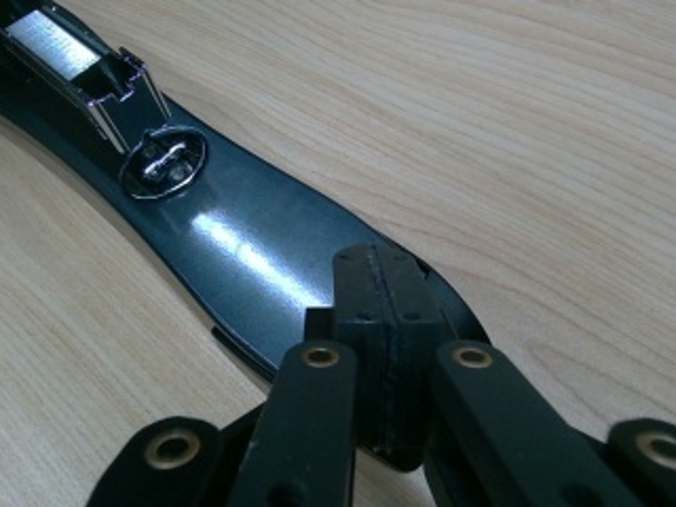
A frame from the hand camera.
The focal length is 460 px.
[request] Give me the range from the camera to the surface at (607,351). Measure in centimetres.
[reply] 12.2 cm.
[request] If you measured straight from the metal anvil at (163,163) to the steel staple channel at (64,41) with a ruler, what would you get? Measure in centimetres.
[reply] 4.3 cm.
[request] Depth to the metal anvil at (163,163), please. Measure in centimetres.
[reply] 13.8 cm.
